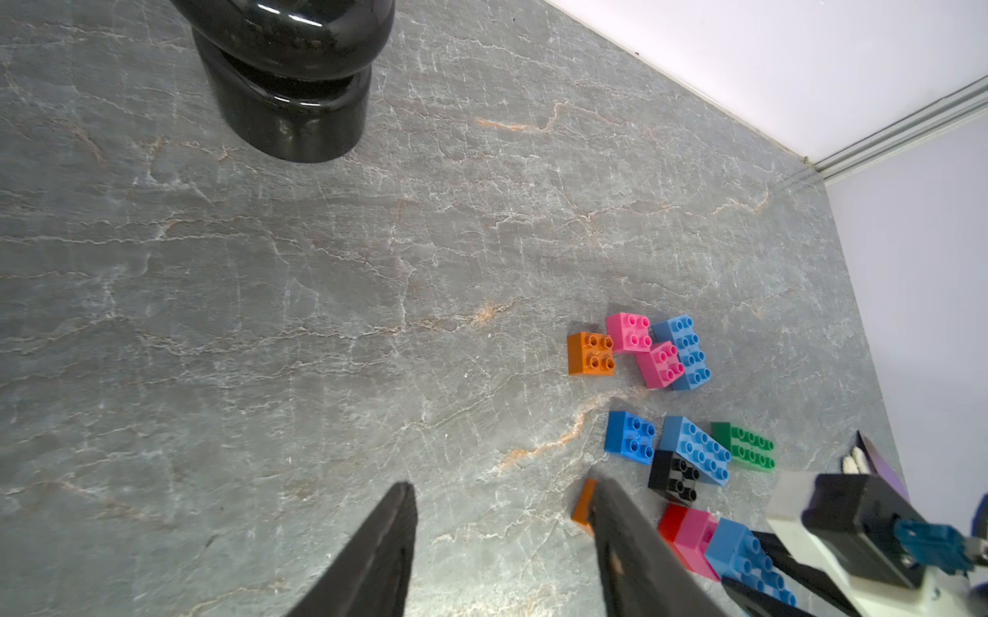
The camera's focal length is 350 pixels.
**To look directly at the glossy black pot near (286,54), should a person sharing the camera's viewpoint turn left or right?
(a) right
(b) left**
(b) left

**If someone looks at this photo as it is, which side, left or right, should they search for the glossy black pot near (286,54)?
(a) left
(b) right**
(a) left

